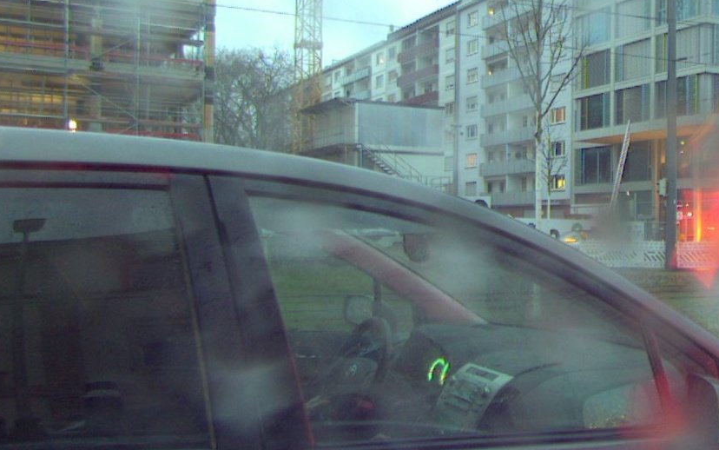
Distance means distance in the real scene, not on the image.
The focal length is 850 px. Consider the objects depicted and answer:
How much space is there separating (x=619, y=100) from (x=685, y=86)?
6.95 m

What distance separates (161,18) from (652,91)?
3209cm

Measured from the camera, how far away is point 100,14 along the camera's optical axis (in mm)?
48166

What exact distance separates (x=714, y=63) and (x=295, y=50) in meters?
31.6

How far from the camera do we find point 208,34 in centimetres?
4567

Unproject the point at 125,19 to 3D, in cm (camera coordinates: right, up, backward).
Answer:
(-1114, 958, -4324)

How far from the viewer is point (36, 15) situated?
4810 cm

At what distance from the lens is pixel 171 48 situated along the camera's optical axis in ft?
175

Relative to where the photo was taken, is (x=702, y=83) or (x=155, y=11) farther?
(x=702, y=83)

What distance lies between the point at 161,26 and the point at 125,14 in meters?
2.84

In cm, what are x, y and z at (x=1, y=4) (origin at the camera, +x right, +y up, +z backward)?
(-1826, 1094, -4698)

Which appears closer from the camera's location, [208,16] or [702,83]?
[208,16]

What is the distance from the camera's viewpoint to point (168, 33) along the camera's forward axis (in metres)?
43.2

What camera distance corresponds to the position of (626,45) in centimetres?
5938

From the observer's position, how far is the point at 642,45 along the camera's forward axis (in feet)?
190

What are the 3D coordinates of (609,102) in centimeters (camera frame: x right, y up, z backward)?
(1838, 864, -6098)

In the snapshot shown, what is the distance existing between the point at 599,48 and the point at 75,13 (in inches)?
1462

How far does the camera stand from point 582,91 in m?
64.8

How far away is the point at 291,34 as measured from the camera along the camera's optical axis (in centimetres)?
6766

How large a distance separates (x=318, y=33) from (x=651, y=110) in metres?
26.1
